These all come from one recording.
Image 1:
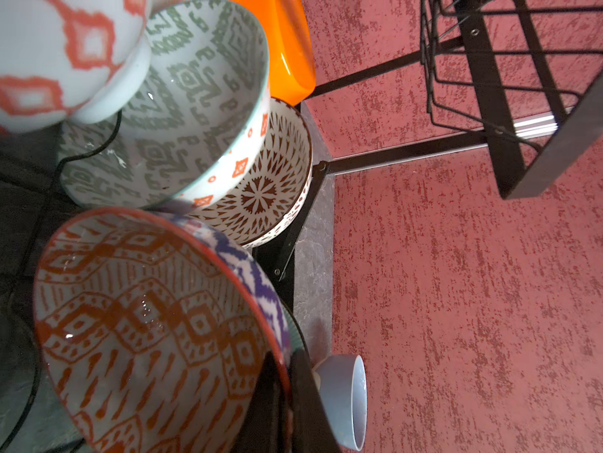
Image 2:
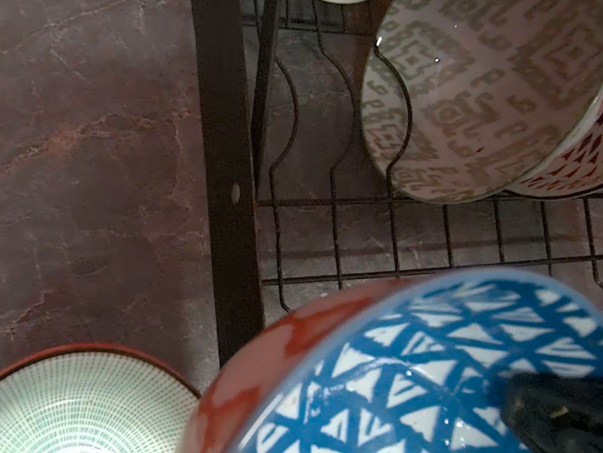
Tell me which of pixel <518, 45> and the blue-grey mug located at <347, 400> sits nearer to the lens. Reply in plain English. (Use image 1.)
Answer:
Of pixel <518, 45> and the blue-grey mug located at <347, 400>, the camera is closer to the blue-grey mug located at <347, 400>.
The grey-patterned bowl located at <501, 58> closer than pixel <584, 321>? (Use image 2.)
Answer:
no
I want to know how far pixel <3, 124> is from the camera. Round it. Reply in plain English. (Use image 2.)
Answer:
Pixel <3, 124> has a depth from the camera of 8 inches.
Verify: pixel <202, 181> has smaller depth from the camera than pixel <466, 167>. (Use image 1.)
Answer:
yes
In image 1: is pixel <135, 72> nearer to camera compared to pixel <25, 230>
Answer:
yes
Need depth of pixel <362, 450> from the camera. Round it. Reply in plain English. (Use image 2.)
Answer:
The distance between the camera and pixel <362, 450> comes out to 6 inches.
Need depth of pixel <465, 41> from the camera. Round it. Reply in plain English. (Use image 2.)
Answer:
Pixel <465, 41> has a depth from the camera of 12 inches.
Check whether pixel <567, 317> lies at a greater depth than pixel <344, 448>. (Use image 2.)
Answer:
no
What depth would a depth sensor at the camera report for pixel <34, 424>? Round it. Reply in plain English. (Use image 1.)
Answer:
The depth of pixel <34, 424> is 5 inches.
